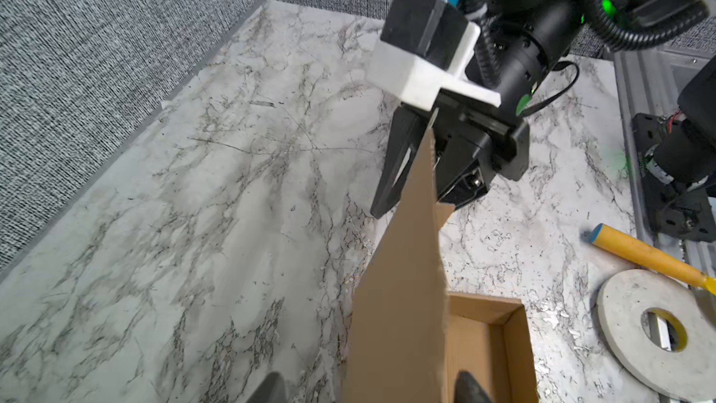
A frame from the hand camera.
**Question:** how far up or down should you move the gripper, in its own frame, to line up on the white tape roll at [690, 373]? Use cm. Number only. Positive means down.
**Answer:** +18.0

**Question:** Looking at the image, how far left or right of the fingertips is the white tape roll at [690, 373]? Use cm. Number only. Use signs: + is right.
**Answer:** +31.2

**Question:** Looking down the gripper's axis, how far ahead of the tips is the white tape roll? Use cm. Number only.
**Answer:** 14.0

